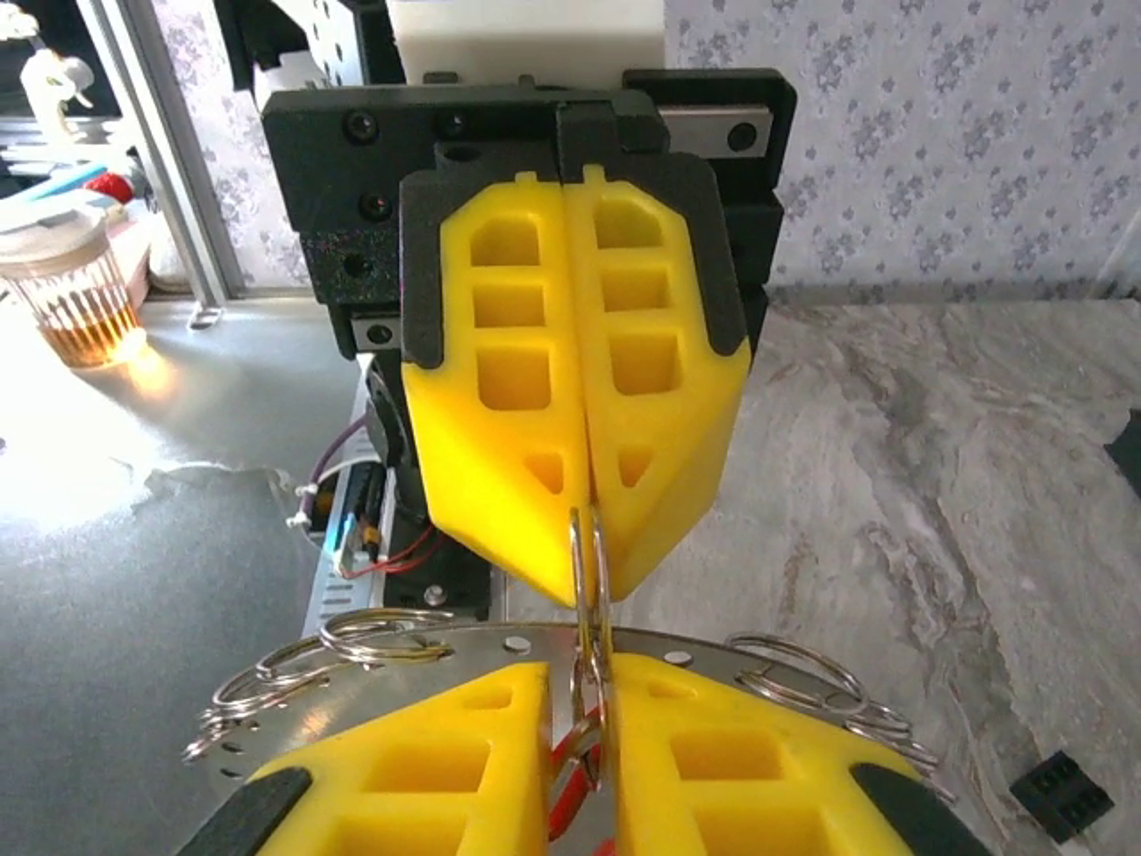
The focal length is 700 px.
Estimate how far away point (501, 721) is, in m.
0.07
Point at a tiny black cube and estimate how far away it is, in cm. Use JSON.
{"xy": [1063, 794], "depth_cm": 36.4}
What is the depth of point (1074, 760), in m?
0.37
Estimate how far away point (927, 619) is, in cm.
46.0
